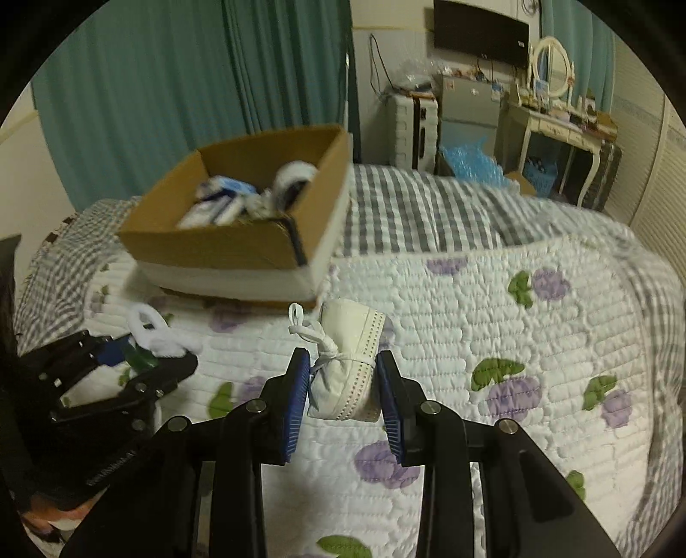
[request] Which one is closer to the lens, the quilt @ (x=514, y=344) or the small white shoe @ (x=347, y=369), in this image?
[reply] the small white shoe
[request] Could you estimate how far the spot at pixel (x=237, y=343) is from the camera in inches?
[reply] 9.1 in
[request] Taking 24 in as the threshold, is the spot at pixel (x=508, y=180) beyond it from the camera? Yes or no?
[reply] yes
[request] Going by depth from the camera, is the spot at pixel (x=253, y=426) the nearer one relative to the spot at pixel (x=465, y=141)? Yes or no?
[reply] yes
[request] What's the as-the-crow-flies distance from the spot at pixel (x=399, y=165) to the quilt @ (x=514, y=344) in inches?
[reply] 61.8 in
[request] How far into the scene is the spot at pixel (x=399, y=165), counting from the camera in inches?
[reply] 59.5 in
[request] Which has the larger depth value, the spot at pixel (x=303, y=341) or the spot at pixel (x=545, y=210)?
[reply] the spot at pixel (x=545, y=210)
